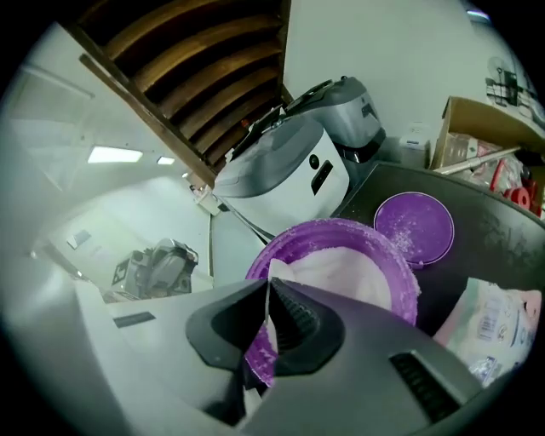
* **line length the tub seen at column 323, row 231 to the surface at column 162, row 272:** 237 millimetres
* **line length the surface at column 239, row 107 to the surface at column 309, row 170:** 1361 millimetres
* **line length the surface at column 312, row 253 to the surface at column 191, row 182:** 5475 millimetres
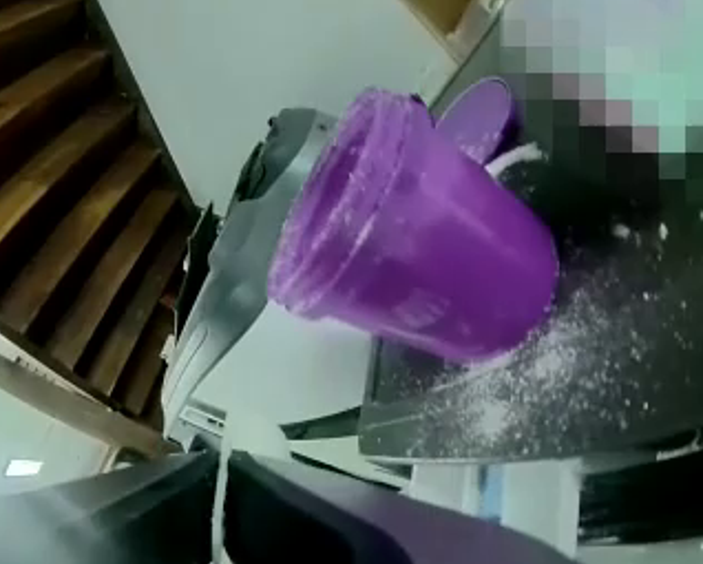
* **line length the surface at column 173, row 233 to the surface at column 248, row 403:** 1607 millimetres
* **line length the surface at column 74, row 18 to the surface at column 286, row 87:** 1026 millimetres
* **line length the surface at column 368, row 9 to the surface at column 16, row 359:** 2231 millimetres
